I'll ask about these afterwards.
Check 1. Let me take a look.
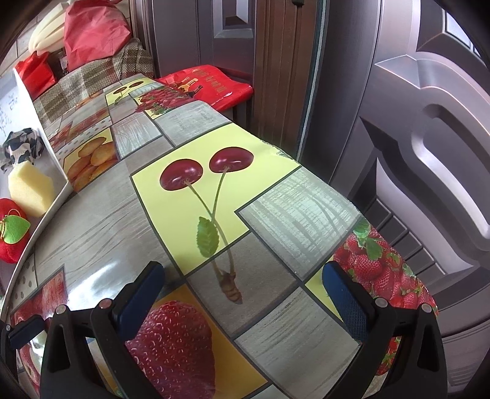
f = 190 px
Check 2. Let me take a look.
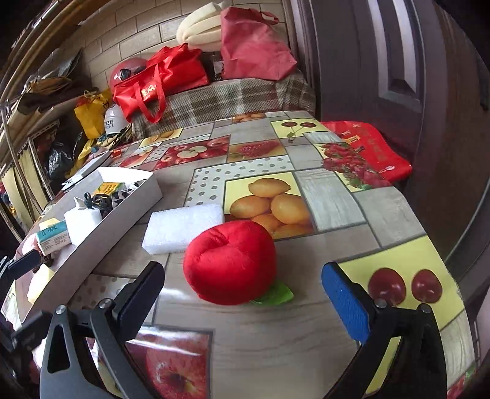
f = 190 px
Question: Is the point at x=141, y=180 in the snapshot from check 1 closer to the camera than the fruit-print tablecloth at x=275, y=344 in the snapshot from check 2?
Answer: No

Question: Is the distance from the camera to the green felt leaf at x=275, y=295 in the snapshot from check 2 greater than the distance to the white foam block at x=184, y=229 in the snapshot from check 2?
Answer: No

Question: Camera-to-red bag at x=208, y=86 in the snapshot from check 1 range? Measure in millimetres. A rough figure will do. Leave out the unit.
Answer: 510

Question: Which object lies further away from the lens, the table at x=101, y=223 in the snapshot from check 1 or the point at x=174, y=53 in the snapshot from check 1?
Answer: point at x=174, y=53 in the snapshot from check 1

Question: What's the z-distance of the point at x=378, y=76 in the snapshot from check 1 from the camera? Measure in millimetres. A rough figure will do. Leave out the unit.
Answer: 202

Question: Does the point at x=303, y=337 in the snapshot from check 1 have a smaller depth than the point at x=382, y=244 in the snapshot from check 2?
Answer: Yes

